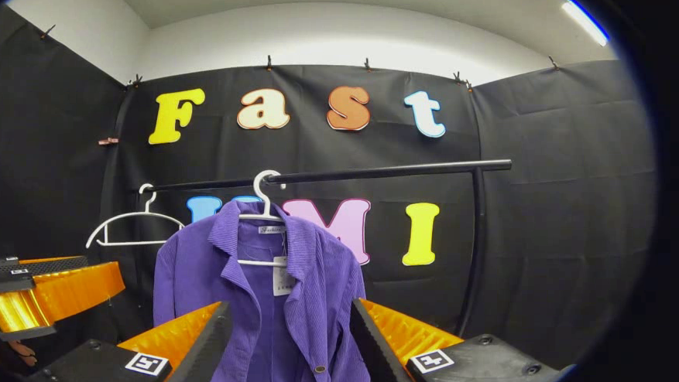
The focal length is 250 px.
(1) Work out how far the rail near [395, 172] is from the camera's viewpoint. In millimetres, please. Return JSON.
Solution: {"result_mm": 383}
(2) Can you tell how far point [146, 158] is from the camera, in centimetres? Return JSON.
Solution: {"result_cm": 84}
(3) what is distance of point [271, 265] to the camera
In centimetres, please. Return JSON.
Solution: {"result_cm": 42}
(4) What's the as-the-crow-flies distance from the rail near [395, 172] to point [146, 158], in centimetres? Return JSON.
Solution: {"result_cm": 104}
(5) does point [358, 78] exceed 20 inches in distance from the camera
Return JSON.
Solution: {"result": true}
